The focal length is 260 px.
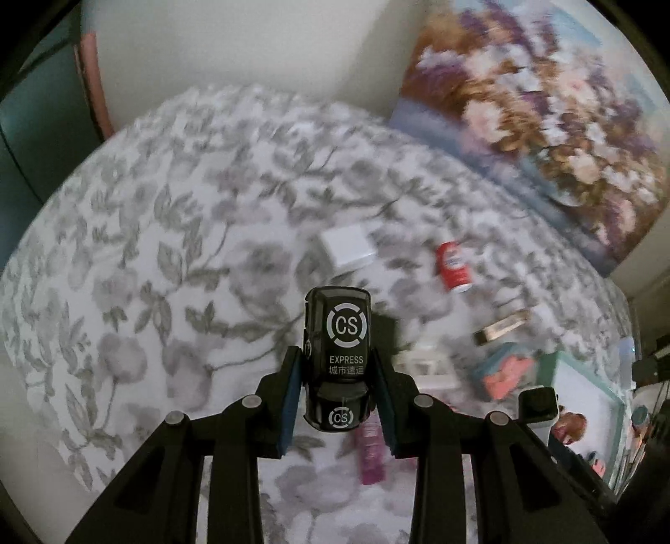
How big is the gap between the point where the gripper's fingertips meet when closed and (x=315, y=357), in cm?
2.5

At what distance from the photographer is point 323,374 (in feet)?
0.347

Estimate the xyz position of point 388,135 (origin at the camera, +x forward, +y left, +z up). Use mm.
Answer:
(375, -93, 258)

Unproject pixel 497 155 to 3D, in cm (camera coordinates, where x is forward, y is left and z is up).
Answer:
(33.5, -28.2, 22.8)

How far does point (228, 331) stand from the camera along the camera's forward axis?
204mm

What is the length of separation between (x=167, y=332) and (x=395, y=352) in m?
0.196

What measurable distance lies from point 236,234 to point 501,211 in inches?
15.12

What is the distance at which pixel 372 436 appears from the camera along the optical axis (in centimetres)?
17.5

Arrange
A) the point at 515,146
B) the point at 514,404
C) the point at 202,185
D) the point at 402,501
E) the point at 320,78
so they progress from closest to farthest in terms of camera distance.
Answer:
the point at 402,501
the point at 514,404
the point at 202,185
the point at 515,146
the point at 320,78

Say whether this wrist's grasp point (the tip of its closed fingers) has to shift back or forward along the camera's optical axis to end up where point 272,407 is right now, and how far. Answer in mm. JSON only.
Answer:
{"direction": "back", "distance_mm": 55}

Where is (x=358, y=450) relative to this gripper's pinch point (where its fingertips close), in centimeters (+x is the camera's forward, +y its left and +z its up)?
(4.7, -2.0, -9.6)

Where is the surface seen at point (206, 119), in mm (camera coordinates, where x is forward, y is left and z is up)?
(346, 229, 303)

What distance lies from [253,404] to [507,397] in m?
0.263

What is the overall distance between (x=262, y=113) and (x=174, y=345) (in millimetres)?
397

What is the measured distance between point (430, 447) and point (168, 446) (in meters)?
0.072

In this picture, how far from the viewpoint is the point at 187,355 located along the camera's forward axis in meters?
0.189

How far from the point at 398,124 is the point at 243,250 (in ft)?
1.156

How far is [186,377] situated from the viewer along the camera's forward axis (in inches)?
7.10

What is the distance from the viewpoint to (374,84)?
0.384 metres

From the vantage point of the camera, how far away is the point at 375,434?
0.176 meters

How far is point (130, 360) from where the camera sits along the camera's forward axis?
0.572 ft

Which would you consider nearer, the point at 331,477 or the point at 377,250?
the point at 331,477

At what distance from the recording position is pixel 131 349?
179mm

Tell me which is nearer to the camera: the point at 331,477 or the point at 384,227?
the point at 331,477

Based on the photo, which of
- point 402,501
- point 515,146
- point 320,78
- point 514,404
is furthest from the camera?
point 320,78

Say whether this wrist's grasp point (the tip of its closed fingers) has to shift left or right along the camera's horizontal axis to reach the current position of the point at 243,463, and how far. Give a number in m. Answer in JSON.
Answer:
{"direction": "left", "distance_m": 0.022}

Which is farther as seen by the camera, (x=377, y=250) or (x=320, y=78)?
(x=320, y=78)
